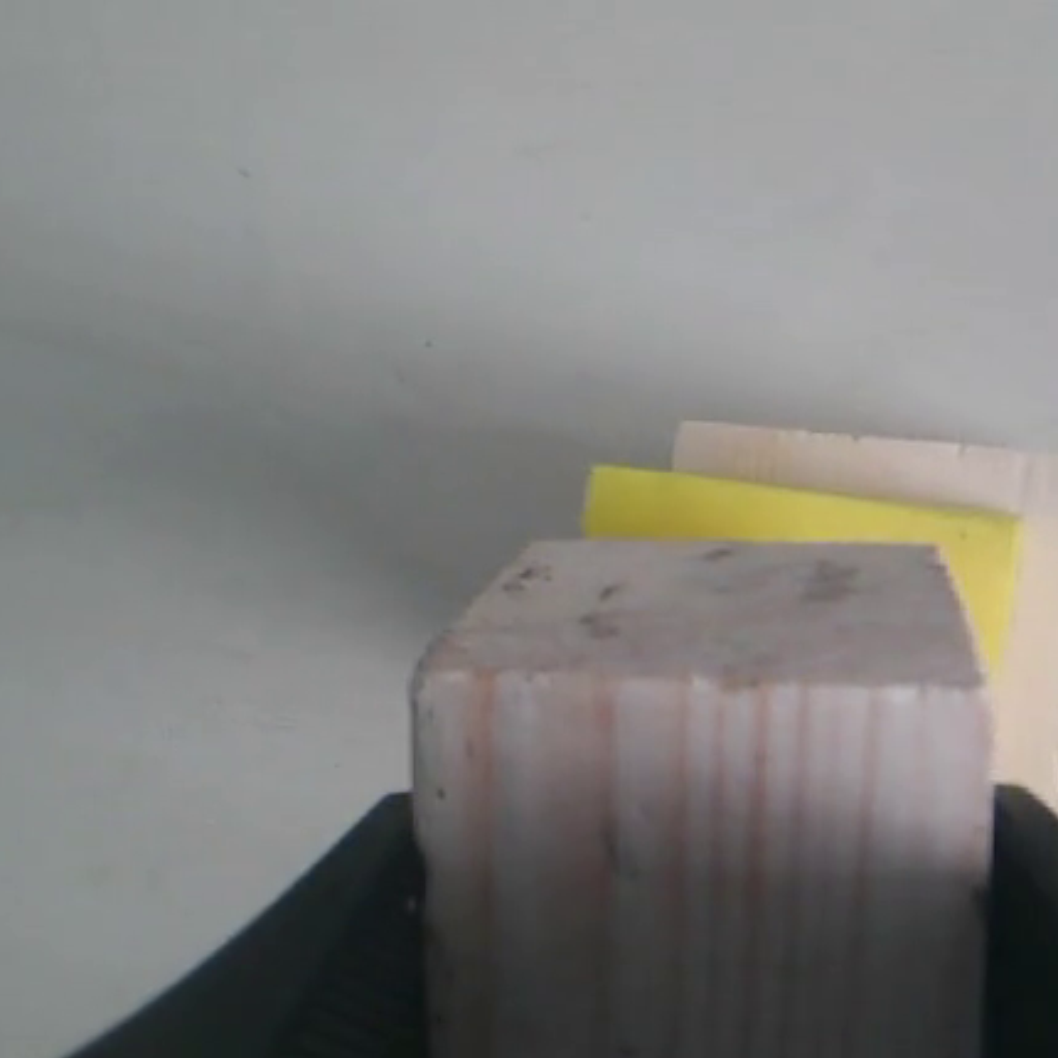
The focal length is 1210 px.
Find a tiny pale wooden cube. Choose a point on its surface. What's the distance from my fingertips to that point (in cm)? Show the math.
Where the fingertips would meet: at (705, 884), depth ≈ 12.0 cm
Tiny pale wooden cube: at (702, 761), depth ≈ 9.3 cm
Ahead = object depth − fingertip depth = 9.3 − 12.0 = -2.7 cm
Right of the fingertips ≈ -0.1 cm
Down from the fingertips ≈ -1.7 cm
Straight-line distance = √(ahead² + right² + down²) = √((-2.7)² + (-0.1)² + (-1.7)²) = 3.2 cm
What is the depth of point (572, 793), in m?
0.09
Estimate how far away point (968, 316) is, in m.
0.29
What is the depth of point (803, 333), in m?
0.31
